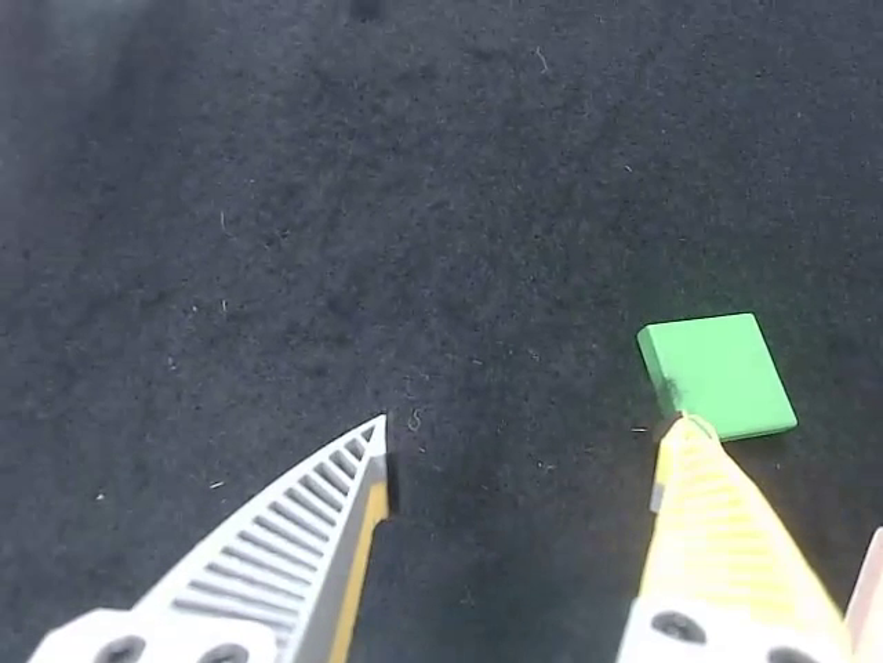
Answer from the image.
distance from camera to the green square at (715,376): 17.4 centimeters.
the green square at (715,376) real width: 3.5 centimeters.
